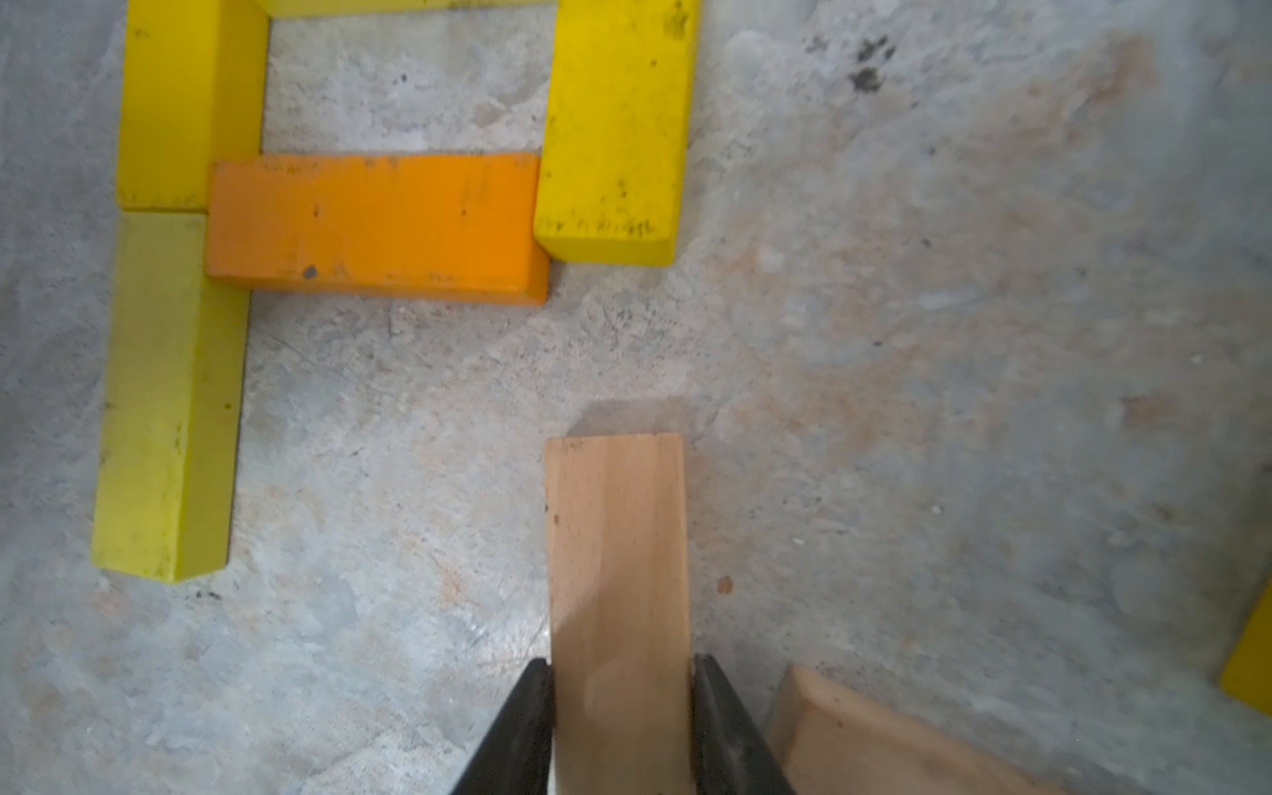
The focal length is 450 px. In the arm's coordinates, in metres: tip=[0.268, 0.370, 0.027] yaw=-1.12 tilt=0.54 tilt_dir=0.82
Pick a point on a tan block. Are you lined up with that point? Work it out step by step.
Tan block: at (617, 550)
Going straight down, the gripper lands at: (618, 675)
Offset right in the picture ≈ 0.000 m
Offset up in the picture ≈ 0.025 m
Picture right, in the arm's axes = (cos(yaw), sin(yaw)) = (cos(-1.12), sin(-1.12)) = (0.436, -0.900)
Picture up, in the arm's axes = (-sin(yaw), cos(yaw)) = (0.900, 0.436)
Move = offset right * picture right + offset up * picture up = 0.000 * (0.436, -0.900) + 0.025 * (0.900, 0.436) = (0.023, 0.011) m
Target = tip + move = (0.268, 0.370) + (0.023, 0.011) = (0.291, 0.381) m
Length of the move = sqrt(0.023^2 + 0.011^2) = 0.025 m
Lined up (within 0.02 m)? 0.025 >= 0.02, so no
